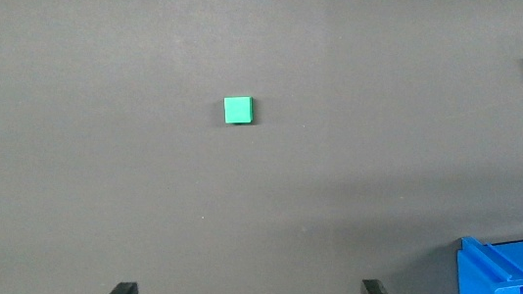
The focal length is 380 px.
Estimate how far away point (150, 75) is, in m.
0.554
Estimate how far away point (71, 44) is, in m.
0.547
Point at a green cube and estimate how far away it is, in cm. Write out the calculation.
Pixel: (238, 107)
Edge pixels: (224, 110), (252, 110)
Apparent size = 252 - 224 = 28 px
True size ≈ 3.8 cm
Distance from the camera = focal length · true size / apparent size = 380 · 3.8 / 28 = 51.6 cm
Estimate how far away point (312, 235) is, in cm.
59.8
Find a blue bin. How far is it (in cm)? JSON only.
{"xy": [521, 288], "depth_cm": 45.6}
